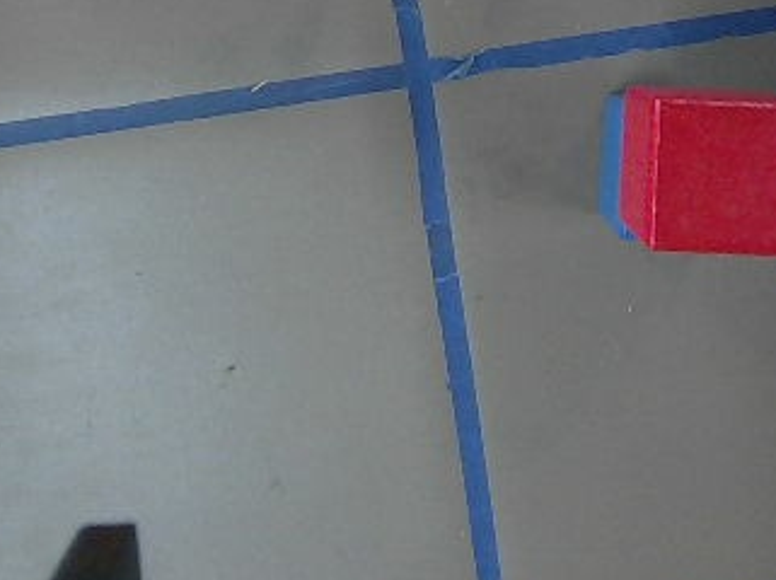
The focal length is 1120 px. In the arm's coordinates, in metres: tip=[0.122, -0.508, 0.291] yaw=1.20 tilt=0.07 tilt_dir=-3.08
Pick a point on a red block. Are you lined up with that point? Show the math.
Red block: at (711, 175)
Spot straight below the gripper: (446, 246)
Error right in the picture ≈ 0.085 m
Error up in the picture ≈ 0.034 m
Picture right, in the arm's axes = (cos(yaw), sin(yaw)) = (cos(1.20), sin(1.20)) = (0.362, 0.932)
Picture up, in the arm's axes = (-sin(yaw), cos(yaw)) = (-0.932, 0.362)
Move = error right · picture right + error up · picture up = 0.085 · (0.362, 0.932) + 0.034 · (-0.932, 0.362) = (-0.001, 0.092) m
Target = tip + move = (0.122, -0.508) + (-0.001, 0.092) = (0.121, -0.416) m
Length of the move = √((-0.001)² + 0.092²) = 0.092 m
Lined up (within 0.02 m)? 0.092 ≥ 0.02, so no
